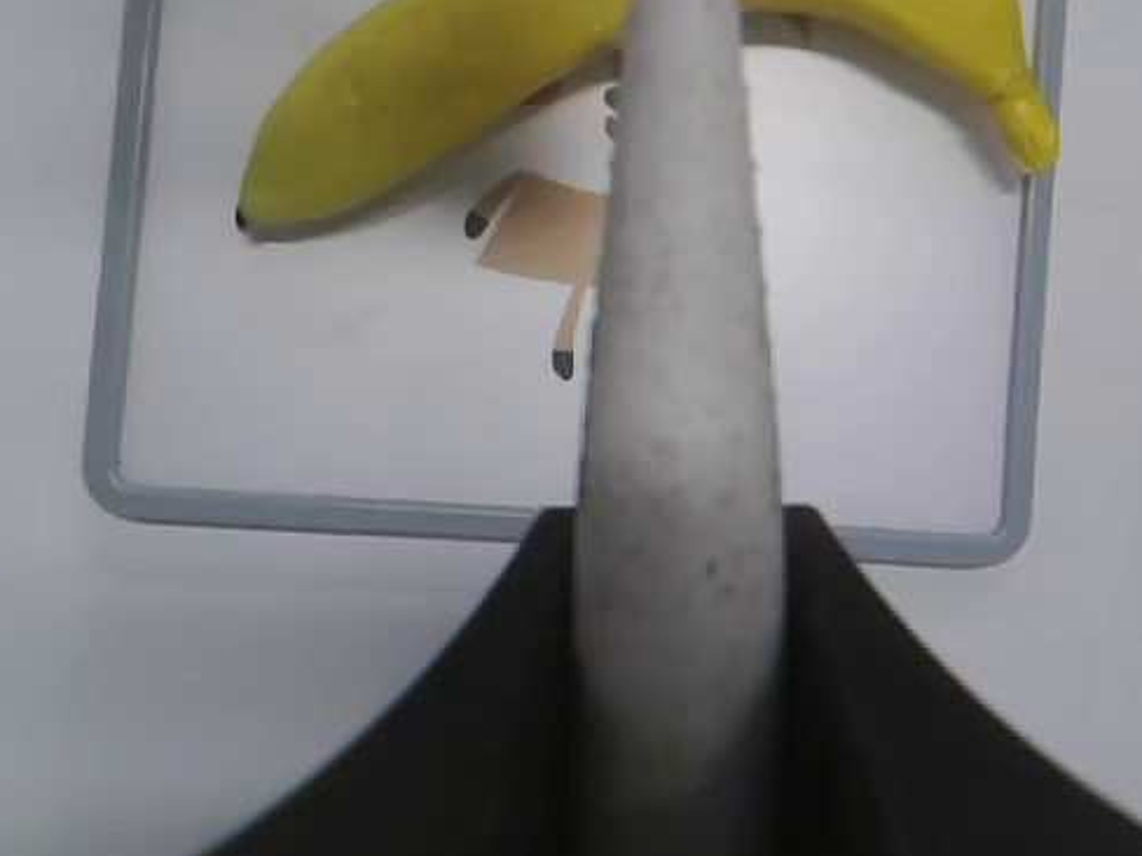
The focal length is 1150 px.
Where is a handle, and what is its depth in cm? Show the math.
Position in the image: (677, 312)
Endpoints: (583, 461), (778, 461)
Span in pixels = 778 − 583 = 195 px
Real span ≈ 1.6 cm
Distance from the camera = focal length × real span ÷ span in pixels = 1150 × 1.6 ÷ 195 = 9.4 cm
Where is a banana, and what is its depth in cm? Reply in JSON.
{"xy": [434, 54], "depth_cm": 24.2}
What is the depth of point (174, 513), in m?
0.266
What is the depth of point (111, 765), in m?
0.269
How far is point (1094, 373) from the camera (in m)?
0.294
